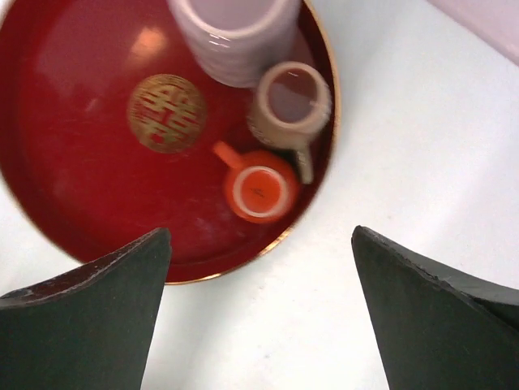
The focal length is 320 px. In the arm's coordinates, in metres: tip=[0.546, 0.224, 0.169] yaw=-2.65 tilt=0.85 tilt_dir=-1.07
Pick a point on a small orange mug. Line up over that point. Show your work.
Small orange mug: at (258, 191)
Where the gripper would land: (263, 215)
Offset right in the picture ≈ -0.004 m
Offset up in the picture ≈ 0.017 m
Picture right, in the arm's axes = (cos(yaw), sin(yaw)) = (cos(-2.65), sin(-2.65)) = (-0.882, -0.472)
Picture up, in the arm's axes = (-sin(yaw), cos(yaw)) = (0.472, -0.882)
Move = offset right × picture right + offset up × picture up = -0.004 × (-0.882, -0.472) + 0.017 × (0.472, -0.882) = (0.012, -0.013) m
Target = tip + move = (0.546, 0.224) + (0.012, -0.013) = (0.558, 0.211) m
Length of the move = √(0.012² + (-0.013)²) = 0.018 m
Already lined up (within 0.02 m)? 0.018 < 0.02, so yes
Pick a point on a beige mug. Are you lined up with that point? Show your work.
Beige mug: at (288, 101)
Where the gripper would land: (263, 215)
Offset right in the picture ≈ 0.017 m
Offset up in the picture ≈ 0.074 m
Picture right, in the arm's axes = (cos(yaw), sin(yaw)) = (cos(-2.65), sin(-2.65)) = (-0.882, -0.472)
Picture up, in the arm's axes = (-sin(yaw), cos(yaw)) = (0.472, -0.882)
Move = offset right × picture right + offset up × picture up = 0.017 × (-0.882, -0.472) + 0.074 × (0.472, -0.882) = (0.020, -0.073) m
Target = tip + move = (0.546, 0.224) + (0.020, -0.073) = (0.566, 0.151) m
Length of the move = √(0.020² + (-0.073)²) = 0.076 m
Lined up (within 0.02 m)? 0.076 ≥ 0.02, so no
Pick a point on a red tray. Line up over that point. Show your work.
Red tray: at (73, 162)
Where the gripper would land: (263, 215)
Offset right in the picture ≈ -0.177 m
Offset up in the picture ≈ 0.045 m
Picture right, in the arm's axes = (cos(yaw), sin(yaw)) = (cos(-2.65), sin(-2.65)) = (-0.882, -0.472)
Picture up, in the arm's axes = (-sin(yaw), cos(yaw)) = (0.472, -0.882)
Move = offset right × picture right + offset up × picture up = -0.177 × (-0.882, -0.472) + 0.045 × (0.472, -0.882) = (0.177, 0.044) m
Target = tip + move = (0.546, 0.224) + (0.177, 0.044) = (0.723, 0.268) m
Length of the move = √(0.177² + 0.044²) = 0.182 m
Already lined up (within 0.02 m)? 0.182 ≥ 0.02, so no
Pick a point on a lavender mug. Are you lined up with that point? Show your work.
Lavender mug: at (235, 41)
Where the gripper would land: (263, 215)
Offset right in the picture ≈ -0.016 m
Offset up in the picture ≈ 0.112 m
Picture right, in the arm's axes = (cos(yaw), sin(yaw)) = (cos(-2.65), sin(-2.65)) = (-0.882, -0.472)
Picture up, in the arm's axes = (-sin(yaw), cos(yaw)) = (0.472, -0.882)
Move = offset right × picture right + offset up × picture up = -0.016 × (-0.882, -0.472) + 0.112 × (0.472, -0.882) = (0.067, -0.091) m
Target = tip + move = (0.546, 0.224) + (0.067, -0.091) = (0.613, 0.133) m
Length of the move = √(0.067² + (-0.091)²) = 0.113 m
Lined up (within 0.02 m)? 0.113 ≥ 0.02, so no
